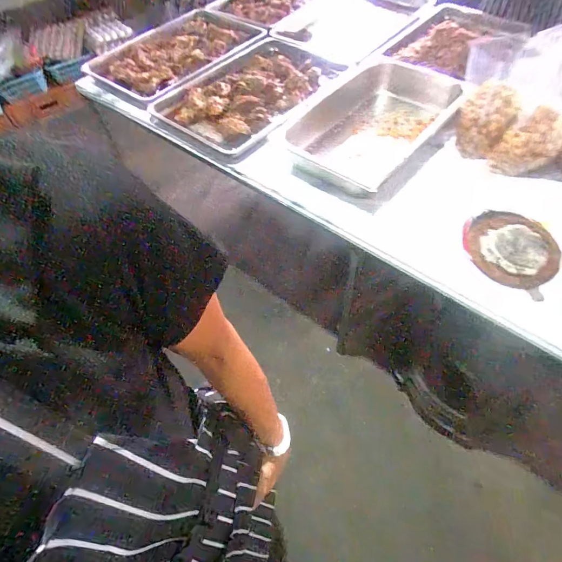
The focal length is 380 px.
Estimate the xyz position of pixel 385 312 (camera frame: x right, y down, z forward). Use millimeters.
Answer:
(378, 112, 1366)

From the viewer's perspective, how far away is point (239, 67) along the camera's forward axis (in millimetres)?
1256

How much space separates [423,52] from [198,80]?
0.707 meters

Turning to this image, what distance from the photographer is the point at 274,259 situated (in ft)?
4.924

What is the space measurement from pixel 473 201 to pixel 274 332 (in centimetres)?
89.8

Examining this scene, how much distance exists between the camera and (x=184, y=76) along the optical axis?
4.138 feet

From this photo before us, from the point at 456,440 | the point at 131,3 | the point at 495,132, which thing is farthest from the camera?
the point at 131,3

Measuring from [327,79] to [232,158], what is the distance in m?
0.467

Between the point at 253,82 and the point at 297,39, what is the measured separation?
0.911 ft

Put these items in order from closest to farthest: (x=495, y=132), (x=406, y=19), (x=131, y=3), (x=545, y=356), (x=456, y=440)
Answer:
(x=495, y=132) → (x=545, y=356) → (x=456, y=440) → (x=406, y=19) → (x=131, y=3)

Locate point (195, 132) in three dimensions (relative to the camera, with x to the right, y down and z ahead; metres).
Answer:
(-0.246, -0.426, 1.085)

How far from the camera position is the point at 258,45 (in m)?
1.363

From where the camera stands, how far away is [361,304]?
1.398 metres

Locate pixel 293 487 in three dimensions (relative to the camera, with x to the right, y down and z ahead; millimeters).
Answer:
(49, 796, 1459)

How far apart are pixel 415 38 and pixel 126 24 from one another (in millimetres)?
1900

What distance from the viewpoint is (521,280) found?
0.769 metres

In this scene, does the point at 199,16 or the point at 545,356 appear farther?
the point at 199,16

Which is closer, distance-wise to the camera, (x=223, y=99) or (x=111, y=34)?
(x=223, y=99)

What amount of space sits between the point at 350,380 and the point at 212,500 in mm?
1156

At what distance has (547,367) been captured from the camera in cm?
116.9

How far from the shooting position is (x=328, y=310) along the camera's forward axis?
4.842ft

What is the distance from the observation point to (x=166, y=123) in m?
1.160
